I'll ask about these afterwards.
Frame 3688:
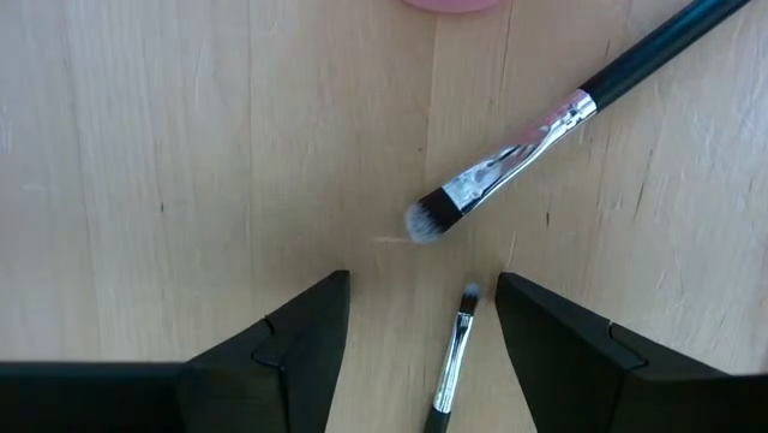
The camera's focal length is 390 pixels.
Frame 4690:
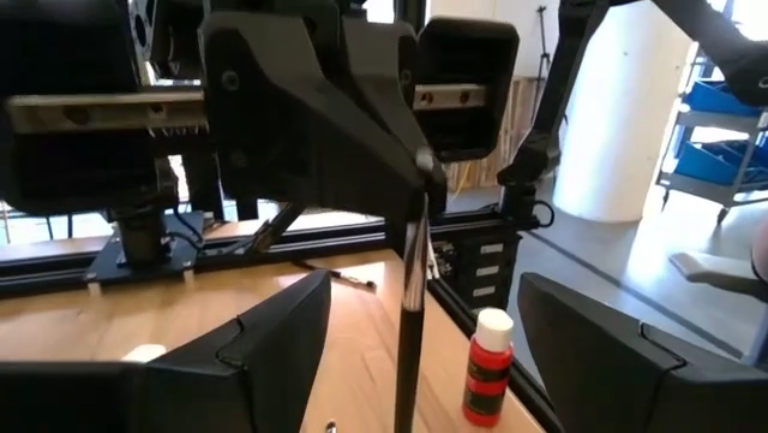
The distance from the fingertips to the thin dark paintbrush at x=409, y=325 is 0.013 meters.
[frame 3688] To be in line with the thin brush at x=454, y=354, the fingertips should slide 0.008 meters to the right.
